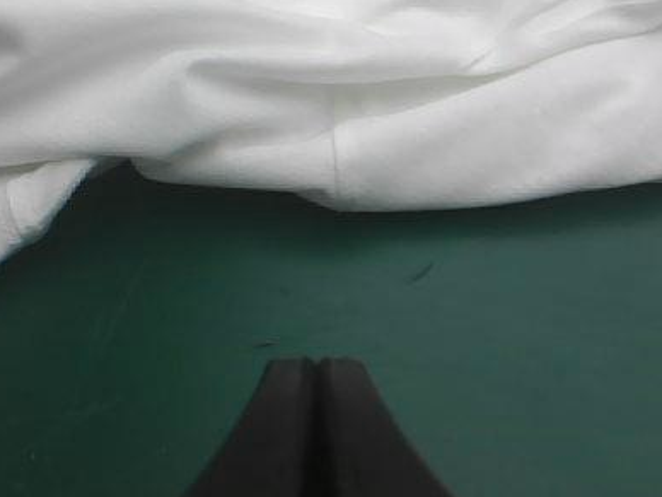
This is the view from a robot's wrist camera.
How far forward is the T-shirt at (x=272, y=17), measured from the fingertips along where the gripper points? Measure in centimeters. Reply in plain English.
The fingertips would come level with the T-shirt at (x=272, y=17) after a forward move of 12.3 centimetres.

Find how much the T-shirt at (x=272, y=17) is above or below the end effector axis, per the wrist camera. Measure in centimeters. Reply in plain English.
In the gripper's frame, the T-shirt at (x=272, y=17) sits relative to its pointing line, up or down, at 3.9 centimetres up.

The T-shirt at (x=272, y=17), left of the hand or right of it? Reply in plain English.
The T-shirt at (x=272, y=17) lies to the gripper's left.

